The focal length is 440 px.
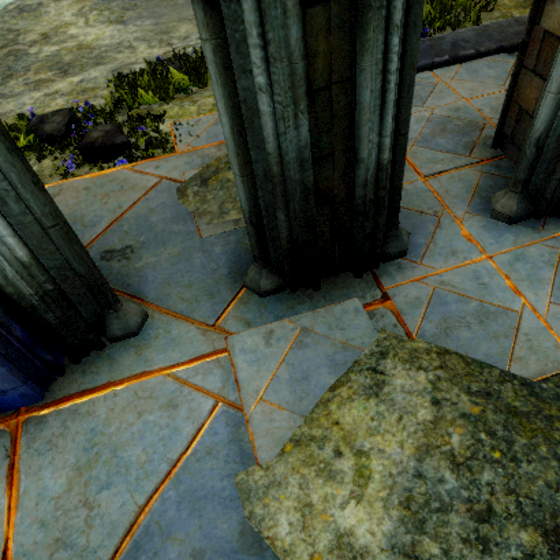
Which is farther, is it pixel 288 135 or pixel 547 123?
pixel 547 123

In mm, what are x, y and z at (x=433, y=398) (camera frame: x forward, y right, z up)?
(2519, 922, -709)

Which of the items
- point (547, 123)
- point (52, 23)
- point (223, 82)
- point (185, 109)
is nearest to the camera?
point (223, 82)

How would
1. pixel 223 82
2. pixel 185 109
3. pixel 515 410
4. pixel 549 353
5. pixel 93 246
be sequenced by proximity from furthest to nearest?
pixel 185 109
pixel 93 246
pixel 549 353
pixel 515 410
pixel 223 82

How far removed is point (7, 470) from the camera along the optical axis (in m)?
2.77

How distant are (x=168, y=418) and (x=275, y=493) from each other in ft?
2.91

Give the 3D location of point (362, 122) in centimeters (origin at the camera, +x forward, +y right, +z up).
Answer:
(247, 47, 87)

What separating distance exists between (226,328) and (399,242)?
5.01 feet

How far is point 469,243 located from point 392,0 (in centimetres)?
206

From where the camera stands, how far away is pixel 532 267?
11.0 ft

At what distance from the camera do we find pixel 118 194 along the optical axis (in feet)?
15.0

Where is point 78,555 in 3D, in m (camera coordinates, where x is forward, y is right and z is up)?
(2.38, -1.10, -1.52)

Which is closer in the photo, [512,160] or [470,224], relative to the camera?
[470,224]

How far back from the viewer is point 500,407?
2480 millimetres

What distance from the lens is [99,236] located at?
13.7ft

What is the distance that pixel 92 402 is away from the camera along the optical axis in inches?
119

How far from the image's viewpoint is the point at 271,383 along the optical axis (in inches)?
115

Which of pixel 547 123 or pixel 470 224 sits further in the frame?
pixel 470 224

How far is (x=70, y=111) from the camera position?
5.90 metres

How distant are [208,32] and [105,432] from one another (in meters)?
2.40

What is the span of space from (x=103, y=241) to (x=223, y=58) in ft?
7.94

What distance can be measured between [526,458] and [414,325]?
1158 millimetres

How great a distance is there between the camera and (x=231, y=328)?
10.8 feet
